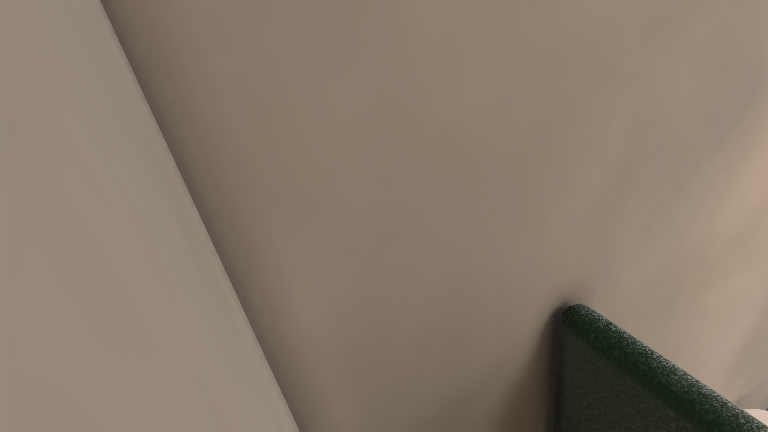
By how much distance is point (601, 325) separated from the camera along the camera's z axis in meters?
0.531

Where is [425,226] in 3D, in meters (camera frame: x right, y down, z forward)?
(0.040, 0.010, 0.414)

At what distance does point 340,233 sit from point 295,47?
15.2cm

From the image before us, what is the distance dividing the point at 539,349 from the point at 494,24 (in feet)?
1.459

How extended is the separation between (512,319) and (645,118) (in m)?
0.287

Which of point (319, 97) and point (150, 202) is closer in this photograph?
point (150, 202)

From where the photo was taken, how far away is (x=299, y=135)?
31.9 cm

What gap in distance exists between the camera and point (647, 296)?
0.703 meters

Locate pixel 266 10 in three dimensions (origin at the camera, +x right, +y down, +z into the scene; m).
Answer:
(-0.075, -0.131, 0.276)

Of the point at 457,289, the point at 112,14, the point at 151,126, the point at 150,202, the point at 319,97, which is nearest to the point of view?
the point at 150,202

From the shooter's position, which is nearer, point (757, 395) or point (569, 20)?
point (569, 20)

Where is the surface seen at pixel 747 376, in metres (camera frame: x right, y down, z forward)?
(1.009, 0.446, 1.204)

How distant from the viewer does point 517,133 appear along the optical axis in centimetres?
42.2

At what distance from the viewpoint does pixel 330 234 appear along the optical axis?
367mm

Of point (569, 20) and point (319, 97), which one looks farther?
point (569, 20)

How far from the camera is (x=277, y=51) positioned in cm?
28.9

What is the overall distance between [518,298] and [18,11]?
0.537 m

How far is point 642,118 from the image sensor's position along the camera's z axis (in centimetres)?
50.6

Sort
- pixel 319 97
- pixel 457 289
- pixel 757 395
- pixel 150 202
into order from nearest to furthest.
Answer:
pixel 150 202, pixel 319 97, pixel 457 289, pixel 757 395

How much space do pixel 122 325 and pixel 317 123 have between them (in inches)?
11.30

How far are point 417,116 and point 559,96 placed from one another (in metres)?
0.165

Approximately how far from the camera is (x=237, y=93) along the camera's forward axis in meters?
0.288

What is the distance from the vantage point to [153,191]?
4.70 inches
